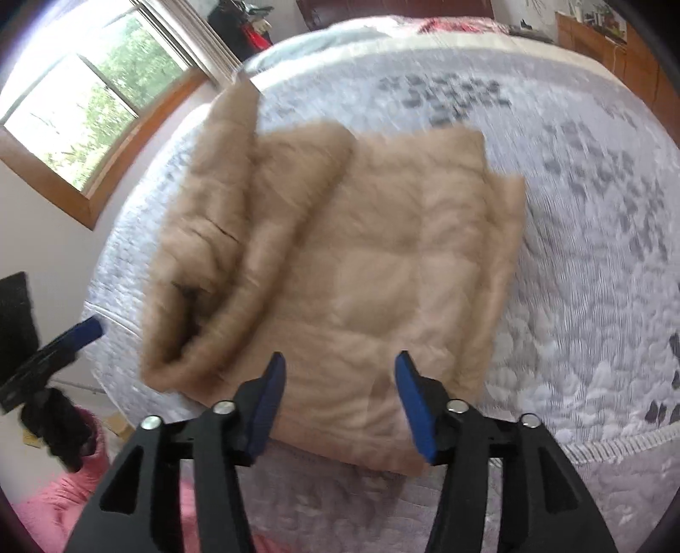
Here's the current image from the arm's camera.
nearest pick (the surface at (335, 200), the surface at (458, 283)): surface at (458, 283)
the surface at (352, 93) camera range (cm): 33
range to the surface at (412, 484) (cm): 14
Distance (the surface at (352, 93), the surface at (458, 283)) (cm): 37
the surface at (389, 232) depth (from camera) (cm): 16
